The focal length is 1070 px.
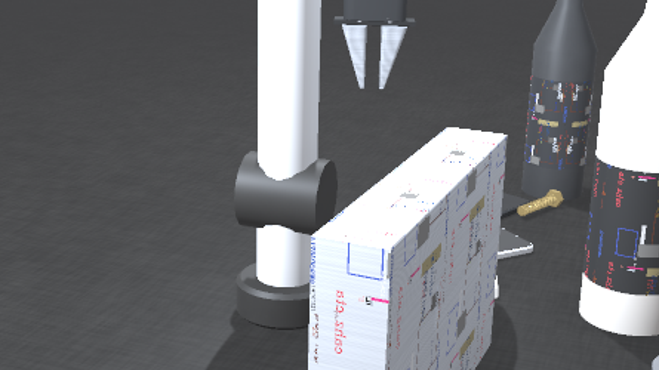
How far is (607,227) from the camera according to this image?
95.9 cm

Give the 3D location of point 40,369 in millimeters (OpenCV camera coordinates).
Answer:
(-238, 152, 882)

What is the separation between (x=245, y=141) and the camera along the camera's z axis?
154.0 cm

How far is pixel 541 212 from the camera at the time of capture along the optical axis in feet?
4.217

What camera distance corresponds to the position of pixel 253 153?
96.7 centimetres

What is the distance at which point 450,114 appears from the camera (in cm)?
172.1

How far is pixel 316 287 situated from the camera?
66.4 centimetres

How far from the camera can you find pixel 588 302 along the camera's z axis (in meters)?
0.995

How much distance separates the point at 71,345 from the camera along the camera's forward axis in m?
0.923

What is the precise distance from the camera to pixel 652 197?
36.69 inches
